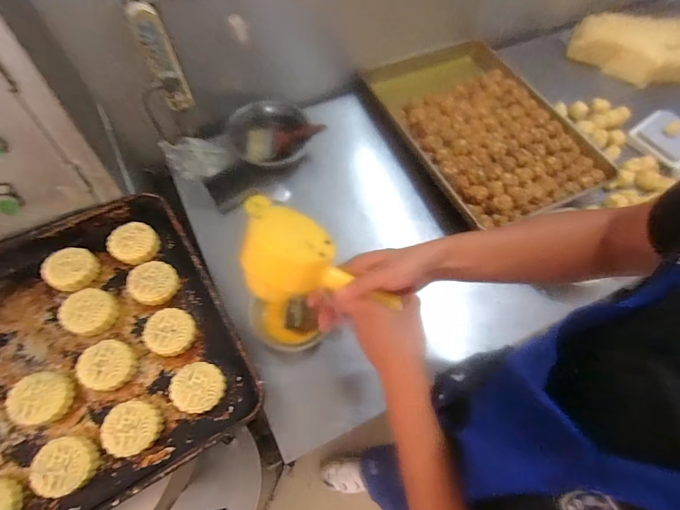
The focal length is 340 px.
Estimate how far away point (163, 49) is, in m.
0.68
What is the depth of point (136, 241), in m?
0.54
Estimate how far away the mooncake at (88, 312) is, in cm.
50.5
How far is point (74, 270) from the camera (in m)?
0.51
